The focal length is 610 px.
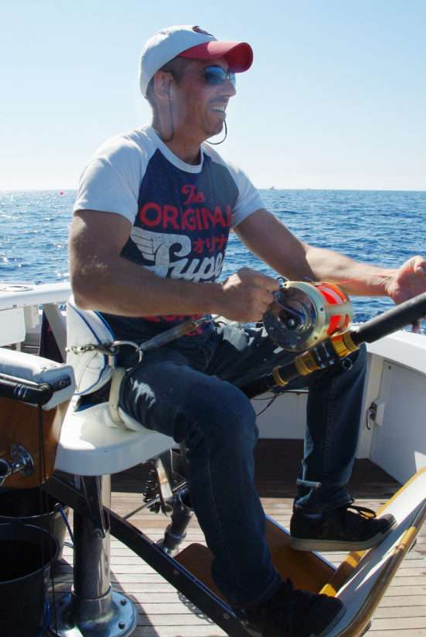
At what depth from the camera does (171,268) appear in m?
1.87

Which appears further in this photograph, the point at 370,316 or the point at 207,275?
the point at 370,316

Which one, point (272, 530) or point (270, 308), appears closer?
point (270, 308)

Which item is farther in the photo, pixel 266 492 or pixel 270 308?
pixel 266 492

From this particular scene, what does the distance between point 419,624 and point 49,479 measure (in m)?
1.28

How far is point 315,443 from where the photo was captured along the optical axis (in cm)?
187

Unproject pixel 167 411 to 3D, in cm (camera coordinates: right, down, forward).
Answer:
(-11, 23, 151)

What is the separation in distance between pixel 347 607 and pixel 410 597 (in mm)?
788

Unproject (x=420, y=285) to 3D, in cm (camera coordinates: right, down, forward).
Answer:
(63, -10, 185)

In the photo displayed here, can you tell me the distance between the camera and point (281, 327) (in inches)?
67.0

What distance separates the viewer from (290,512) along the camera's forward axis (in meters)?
2.71

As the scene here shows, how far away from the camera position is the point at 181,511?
6.81ft

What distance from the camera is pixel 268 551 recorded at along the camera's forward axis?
58.3 inches

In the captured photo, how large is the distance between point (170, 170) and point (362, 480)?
191 centimetres

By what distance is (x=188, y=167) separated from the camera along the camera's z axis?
76.5 inches

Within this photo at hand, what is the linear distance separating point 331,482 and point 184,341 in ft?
2.03

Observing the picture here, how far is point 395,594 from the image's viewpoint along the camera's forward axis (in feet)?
7.05

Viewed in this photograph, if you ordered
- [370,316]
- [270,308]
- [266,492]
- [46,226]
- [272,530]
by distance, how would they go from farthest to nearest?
[46,226] → [370,316] → [266,492] → [272,530] → [270,308]

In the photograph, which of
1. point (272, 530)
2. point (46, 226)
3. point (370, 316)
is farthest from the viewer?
point (46, 226)

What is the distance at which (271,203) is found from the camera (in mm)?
33112

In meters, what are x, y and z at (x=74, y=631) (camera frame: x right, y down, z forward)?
(-0.42, 0.94, 1.89)

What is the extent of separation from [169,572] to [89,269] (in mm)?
853

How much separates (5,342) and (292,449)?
163cm
